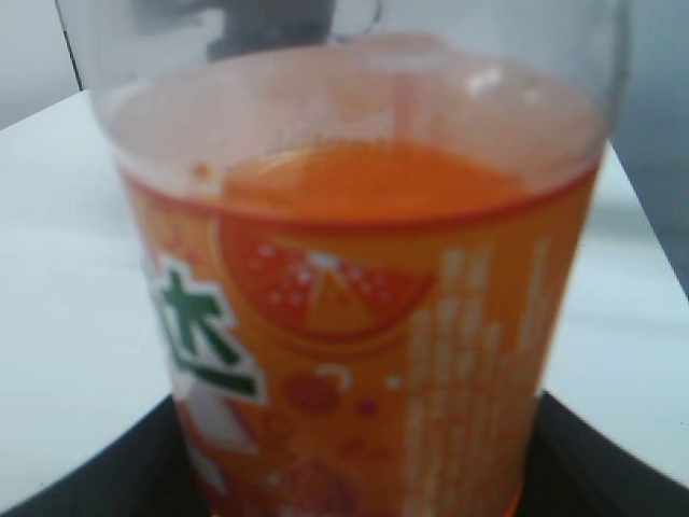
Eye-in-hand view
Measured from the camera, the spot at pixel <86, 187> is 41.5 cm away.
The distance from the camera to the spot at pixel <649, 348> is 25.6 cm.
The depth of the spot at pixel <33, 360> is 26.0 cm.
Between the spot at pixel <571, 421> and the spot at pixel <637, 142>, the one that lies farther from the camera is the spot at pixel <637, 142>.
